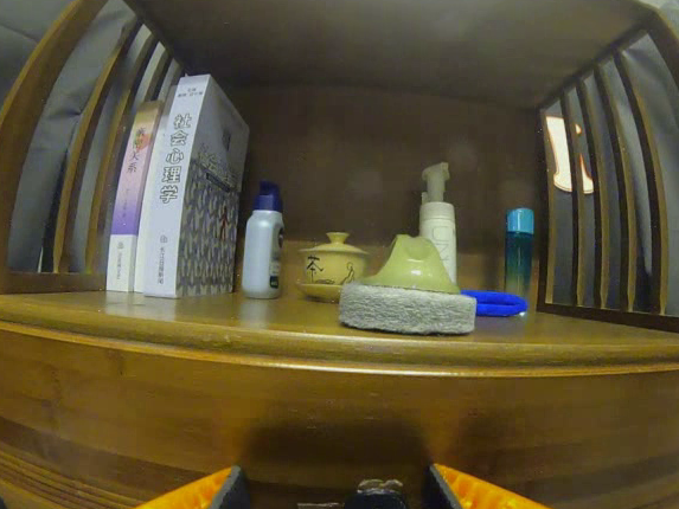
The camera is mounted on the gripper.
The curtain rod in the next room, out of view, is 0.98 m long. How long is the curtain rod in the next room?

The curtain rod in the next room is 0.98 m long.

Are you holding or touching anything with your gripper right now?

No, my gripper doesn't appear to be holding or touching anything.

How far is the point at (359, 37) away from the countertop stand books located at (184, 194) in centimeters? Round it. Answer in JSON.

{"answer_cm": 31}

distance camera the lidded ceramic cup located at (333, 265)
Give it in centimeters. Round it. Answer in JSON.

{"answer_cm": 39}

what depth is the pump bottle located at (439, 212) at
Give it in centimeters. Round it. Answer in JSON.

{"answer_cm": 44}

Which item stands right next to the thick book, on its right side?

A pale bottle with a dark blue cap stands just to the right of the thick book.

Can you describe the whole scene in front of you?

I'm facing a brown wooden shelf with slatted sides. On it are two upright books with Chinese writing, several bottles, a pale yellow lidded cup, a green-handled scrubber with a grey pad, and a bright blue object. My orange gripper fingers show at the bottom edge of the view.

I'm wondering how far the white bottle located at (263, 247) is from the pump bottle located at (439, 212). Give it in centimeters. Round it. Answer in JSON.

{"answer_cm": 20}

